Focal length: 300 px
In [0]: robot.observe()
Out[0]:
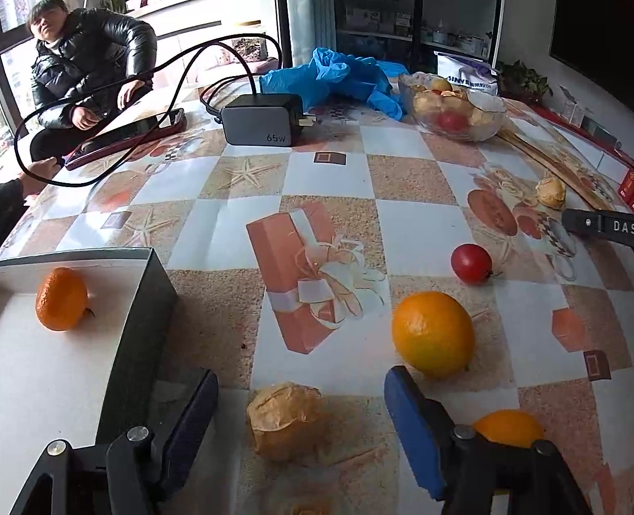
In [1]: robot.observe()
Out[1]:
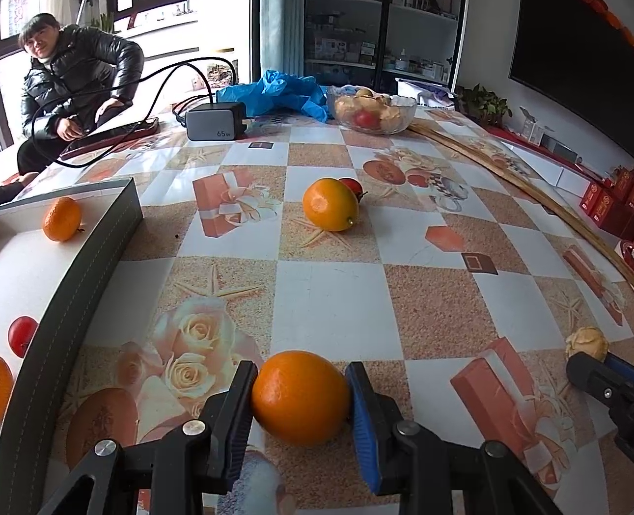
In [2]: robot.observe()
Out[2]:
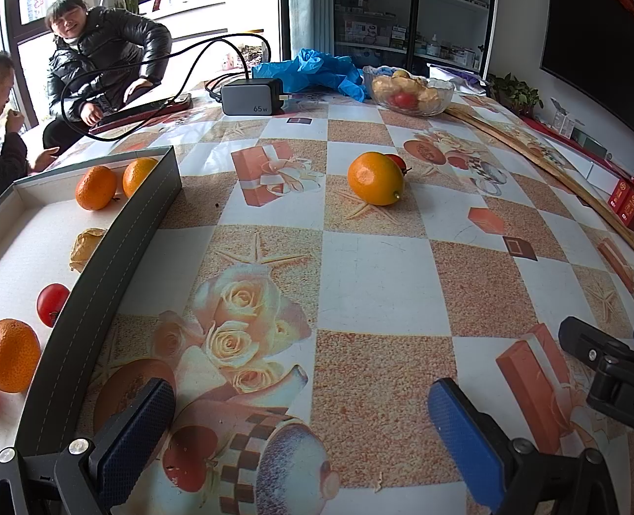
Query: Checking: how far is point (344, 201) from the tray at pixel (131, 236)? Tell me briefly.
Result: approx 133 millimetres
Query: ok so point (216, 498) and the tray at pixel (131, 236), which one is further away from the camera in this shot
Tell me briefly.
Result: the tray at pixel (131, 236)
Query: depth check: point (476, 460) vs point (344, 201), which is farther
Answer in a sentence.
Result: The more distant is point (344, 201).
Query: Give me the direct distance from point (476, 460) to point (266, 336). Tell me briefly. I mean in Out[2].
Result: roughly 95 millimetres
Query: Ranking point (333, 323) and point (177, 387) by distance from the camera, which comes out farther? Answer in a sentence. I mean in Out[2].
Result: My answer is point (333, 323).
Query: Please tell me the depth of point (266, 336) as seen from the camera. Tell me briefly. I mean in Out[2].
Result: Roughly 125 millimetres from the viewpoint.
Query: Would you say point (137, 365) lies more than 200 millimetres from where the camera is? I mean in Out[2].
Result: no
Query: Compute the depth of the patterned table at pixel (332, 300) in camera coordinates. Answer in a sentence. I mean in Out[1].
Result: That's 158 millimetres.
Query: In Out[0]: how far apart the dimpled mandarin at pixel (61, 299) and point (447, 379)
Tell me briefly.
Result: 195 millimetres or so.
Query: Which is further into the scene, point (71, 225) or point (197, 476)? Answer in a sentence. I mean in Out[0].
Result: The farther one is point (71, 225).
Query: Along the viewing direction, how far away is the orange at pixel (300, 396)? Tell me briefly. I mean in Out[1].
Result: Close to 86 millimetres.
